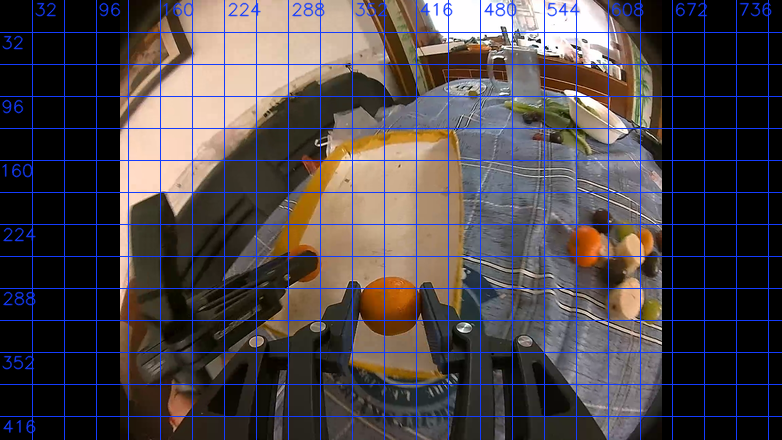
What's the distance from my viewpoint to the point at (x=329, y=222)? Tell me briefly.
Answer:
The estimated depth of the point at (x=329, y=222) from the camera is 26.6 centimeters.
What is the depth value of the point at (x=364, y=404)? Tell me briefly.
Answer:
The camera sees the point at (x=364, y=404) at a depth of 12.3 centimeters.
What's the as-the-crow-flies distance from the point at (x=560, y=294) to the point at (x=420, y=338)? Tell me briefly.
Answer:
As the crow flies, the point at (x=560, y=294) to the point at (x=420, y=338) is 12.3 centimeters.
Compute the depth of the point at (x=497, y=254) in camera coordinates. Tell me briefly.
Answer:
The estimated depth of the point at (x=497, y=254) from the camera is 16.9 centimeters.
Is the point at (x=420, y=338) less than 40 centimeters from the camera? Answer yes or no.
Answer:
Yes
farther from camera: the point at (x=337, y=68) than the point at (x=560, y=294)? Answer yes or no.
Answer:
Yes
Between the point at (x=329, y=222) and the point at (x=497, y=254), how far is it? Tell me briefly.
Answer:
Measured in 3D, the distance from the point at (x=497, y=254) to the point at (x=329, y=222) is 20.3 centimeters.
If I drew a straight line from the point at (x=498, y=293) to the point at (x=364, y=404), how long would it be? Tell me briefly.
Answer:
The distance separating the point at (x=498, y=293) and the point at (x=364, y=404) is roughly 14.2 centimeters.
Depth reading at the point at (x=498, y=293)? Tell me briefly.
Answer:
From where the picture was taken, the point at (x=498, y=293) is about 14.8 centimeters away.
